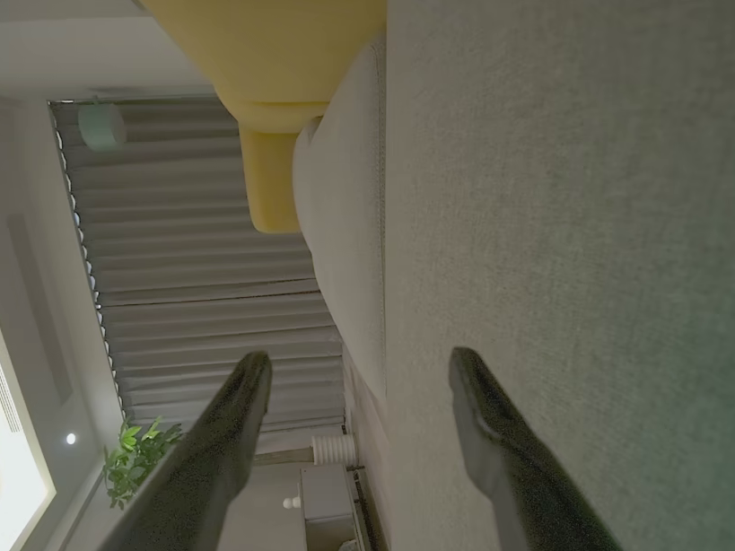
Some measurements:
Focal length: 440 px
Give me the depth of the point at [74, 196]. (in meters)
3.435 m
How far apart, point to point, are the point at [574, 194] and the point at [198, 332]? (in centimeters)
404.4 cm
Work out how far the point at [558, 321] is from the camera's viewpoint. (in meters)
0.148 m
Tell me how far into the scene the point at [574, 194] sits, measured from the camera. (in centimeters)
14.0 cm
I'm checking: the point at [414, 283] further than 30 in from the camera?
No
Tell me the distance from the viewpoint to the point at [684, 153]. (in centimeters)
10.5 cm
